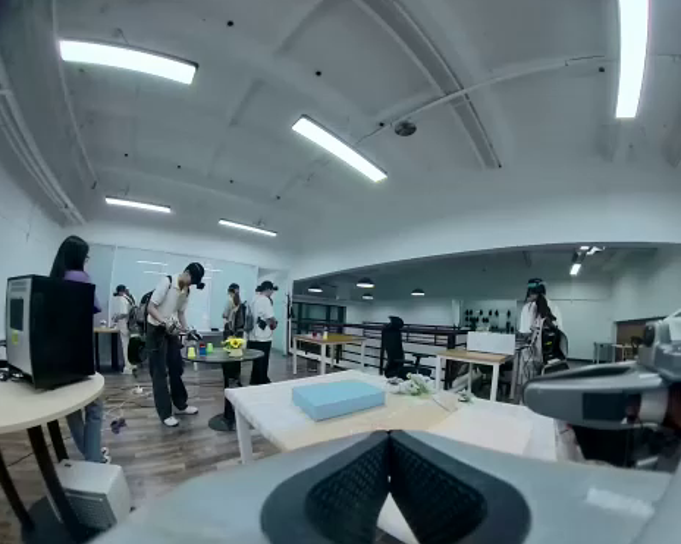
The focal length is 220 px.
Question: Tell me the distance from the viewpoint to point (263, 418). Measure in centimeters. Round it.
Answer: Approximately 64 centimeters.

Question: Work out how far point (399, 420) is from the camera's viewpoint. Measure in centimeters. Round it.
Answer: Approximately 65 centimeters.

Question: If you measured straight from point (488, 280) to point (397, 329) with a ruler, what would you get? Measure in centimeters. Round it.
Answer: Approximately 417 centimeters.

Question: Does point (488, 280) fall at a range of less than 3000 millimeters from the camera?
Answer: No.

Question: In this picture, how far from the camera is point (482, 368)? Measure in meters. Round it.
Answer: Approximately 3.01 meters.

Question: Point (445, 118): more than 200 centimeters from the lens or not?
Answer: Yes.

